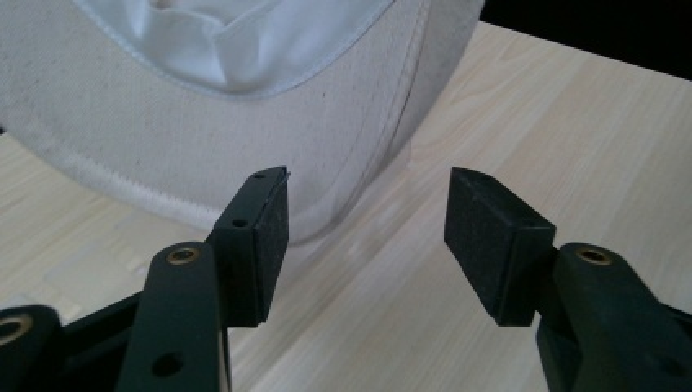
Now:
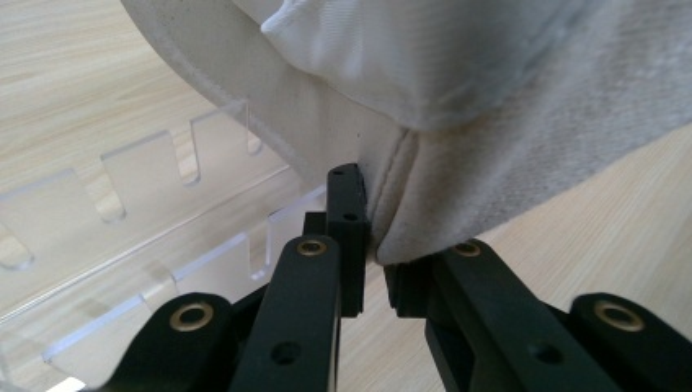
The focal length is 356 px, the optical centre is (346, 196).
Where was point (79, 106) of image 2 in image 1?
[58, 219]
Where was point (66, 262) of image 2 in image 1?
hidden
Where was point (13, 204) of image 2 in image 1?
out of view
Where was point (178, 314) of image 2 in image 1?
on the gripper
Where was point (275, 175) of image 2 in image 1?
hidden
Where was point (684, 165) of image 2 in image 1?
[626, 132]
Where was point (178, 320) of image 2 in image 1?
on the gripper
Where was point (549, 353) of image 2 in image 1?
on the gripper
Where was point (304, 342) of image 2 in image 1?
on the gripper
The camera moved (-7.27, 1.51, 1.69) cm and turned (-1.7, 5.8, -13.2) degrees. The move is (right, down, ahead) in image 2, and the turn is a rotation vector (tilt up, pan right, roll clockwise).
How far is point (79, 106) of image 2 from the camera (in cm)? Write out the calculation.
Same point in image 1: (58, 219)
Lens distortion: small
Without the rotation = (58, 219) rotated by (1.7, -5.8, 13.2) degrees = (-3, 133)
Shift in x = -3 - 79 = -82 px
Pixels from centre = -3 - 346 = -349 px
Depth = (focal length * move right - pixels from centre * move ahead) / shift = (356 * (-7.27) - (-349) * 1.69) / (-82) = (-2588.12 - (-589.81)) / (-82) = -1998.31 / (-82) = 24.4 cm
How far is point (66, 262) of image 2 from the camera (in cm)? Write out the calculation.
Same point in image 1: hidden, so can't triangulate
Estimated depth ~ 16.7 cm
